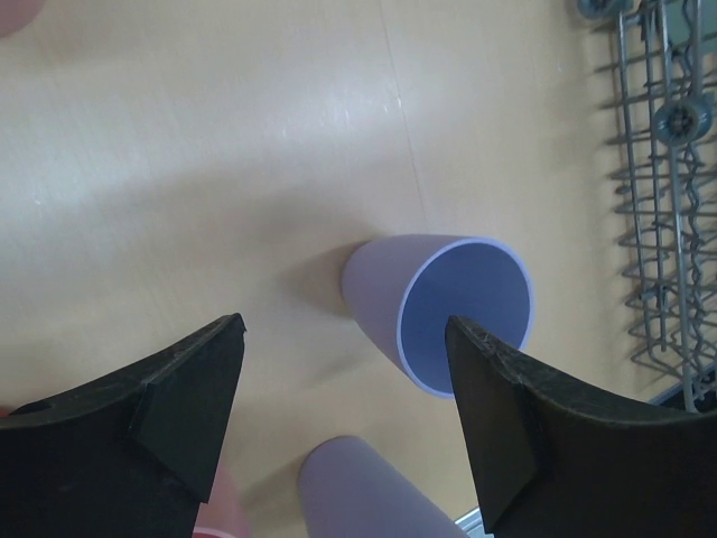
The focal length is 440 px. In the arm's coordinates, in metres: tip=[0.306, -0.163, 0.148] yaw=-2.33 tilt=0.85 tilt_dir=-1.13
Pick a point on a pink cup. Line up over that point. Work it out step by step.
Pink cup: pixel (220, 520)
Spot straight below the gripper: (270, 280)
Gap right in the image ≈ -0.041 m
Gap up in the image ≈ -0.089 m
Image right, in the arm's axes = (cos(yaw), sin(yaw)) = (cos(-2.33), sin(-2.33)) = (-0.688, -0.725)
Image up, in the arm's axes = (-sin(yaw), cos(yaw)) = (0.725, -0.688)
Move = gap right · image right + gap up · image up = -0.041 · (-0.688, -0.725) + (-0.089) · (0.725, -0.688) = (-0.036, 0.091) m
Target = tip + move = (0.306, -0.163) + (-0.036, 0.091) = (0.270, -0.072) m
Distance to move = √((-0.036)² + 0.091²) = 0.098 m
Lined up before the move (within 0.02 m)? 0.098 ≥ 0.02, so no
